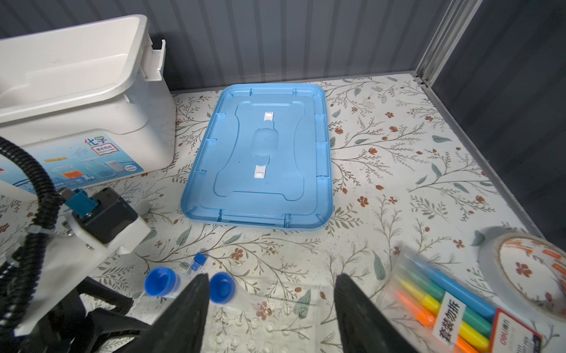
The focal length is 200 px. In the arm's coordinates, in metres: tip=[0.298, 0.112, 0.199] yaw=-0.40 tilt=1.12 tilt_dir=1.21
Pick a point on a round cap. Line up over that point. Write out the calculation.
Round cap: at (223, 283)
Spot straight below the gripper: (282, 314)
Offset right in the image ≈ -0.031 m
Offset up in the image ≈ 0.006 m
Image right, in the arm's axes = (cos(yaw), sin(yaw)) = (cos(-0.40), sin(-0.40)) = (0.921, -0.389)
Image up, in the arm's axes = (-sin(yaw), cos(yaw)) = (0.389, 0.921)
Move = offset right * image right + offset up * image up = -0.031 * (0.921, -0.389) + 0.006 * (0.389, 0.921) = (-0.026, 0.018) m
Target = tip + move = (0.298, 0.112) + (-0.026, 0.018) = (0.272, 0.130) m
Length of the move = sqrt((-0.026)^2 + 0.018^2) = 0.032 m
Lined up to begin with (within 0.02 m)? 0.032 >= 0.02, so no
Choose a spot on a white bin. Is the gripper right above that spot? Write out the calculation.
White bin: at (87, 106)
Spot straight below the gripper: (282, 314)
Offset right in the image ≈ -0.225 m
Offset up in the image ≈ 0.193 m
Image right, in the arm's axes = (cos(yaw), sin(yaw)) = (cos(-0.40), sin(-0.40)) = (0.921, -0.389)
Image up, in the arm's axes = (-sin(yaw), cos(yaw)) = (0.389, 0.921)
Move = offset right * image right + offset up * image up = -0.225 * (0.921, -0.389) + 0.193 * (0.389, 0.921) = (-0.132, 0.265) m
Target = tip + move = (0.298, 0.112) + (-0.132, 0.265) = (0.166, 0.377) m
Length of the move = sqrt((-0.132)^2 + 0.265^2) = 0.296 m
Lined up (within 0.02 m)? 0.296 >= 0.02, so no
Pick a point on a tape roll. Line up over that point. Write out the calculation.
Tape roll: at (506, 264)
Spot straight below the gripper: (282, 314)
Offset right in the image ≈ 0.288 m
Offset up in the image ≈ 0.046 m
Image right, in the arm's axes = (cos(yaw), sin(yaw)) = (cos(-0.40), sin(-0.40)) = (0.921, -0.389)
Image up, in the arm's axes = (-sin(yaw), cos(yaw)) = (0.389, 0.921)
Move = offset right * image right + offset up * image up = 0.288 * (0.921, -0.389) + 0.046 * (0.389, 0.921) = (0.283, -0.070) m
Target = tip + move = (0.298, 0.112) + (0.283, -0.070) = (0.581, 0.042) m
Length of the move = sqrt(0.283^2 + (-0.070)^2) = 0.292 m
Lined up to begin with (within 0.02 m)? 0.292 >= 0.02, so no
